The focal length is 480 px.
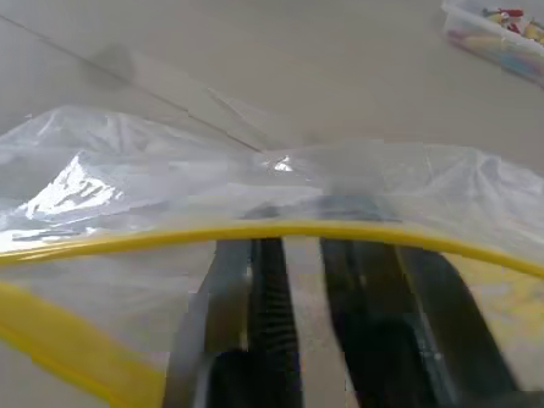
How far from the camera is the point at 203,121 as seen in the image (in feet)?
0.745

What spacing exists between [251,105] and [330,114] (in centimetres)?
4.0

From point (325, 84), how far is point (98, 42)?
0.126 meters

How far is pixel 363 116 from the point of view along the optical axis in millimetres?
245

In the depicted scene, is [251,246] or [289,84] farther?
[289,84]

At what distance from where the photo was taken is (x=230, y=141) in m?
0.220

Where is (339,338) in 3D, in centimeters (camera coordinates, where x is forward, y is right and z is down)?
(6.8, 0.9, 1.9)

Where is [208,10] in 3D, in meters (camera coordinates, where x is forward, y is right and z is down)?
(0.299, -0.040, -0.123)

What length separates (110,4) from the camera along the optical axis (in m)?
0.286

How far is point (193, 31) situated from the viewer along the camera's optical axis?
27.9 cm

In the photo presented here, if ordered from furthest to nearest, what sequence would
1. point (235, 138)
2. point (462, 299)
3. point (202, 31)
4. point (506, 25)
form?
point (506, 25), point (202, 31), point (235, 138), point (462, 299)

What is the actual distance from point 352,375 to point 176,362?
25mm

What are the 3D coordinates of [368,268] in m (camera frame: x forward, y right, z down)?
(0.071, 0.014, 0.009)

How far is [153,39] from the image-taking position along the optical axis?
0.267 meters

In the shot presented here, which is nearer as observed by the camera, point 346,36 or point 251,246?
point 251,246

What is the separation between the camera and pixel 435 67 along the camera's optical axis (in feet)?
0.962

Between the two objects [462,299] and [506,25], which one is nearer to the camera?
[462,299]

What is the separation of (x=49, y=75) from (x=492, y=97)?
0.804ft

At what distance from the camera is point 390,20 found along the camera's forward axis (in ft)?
1.083

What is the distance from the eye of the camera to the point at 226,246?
8.2 cm

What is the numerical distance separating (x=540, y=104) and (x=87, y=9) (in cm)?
27.5

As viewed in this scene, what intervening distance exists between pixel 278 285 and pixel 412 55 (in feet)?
0.867

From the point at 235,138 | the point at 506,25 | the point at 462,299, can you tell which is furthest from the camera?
the point at 506,25
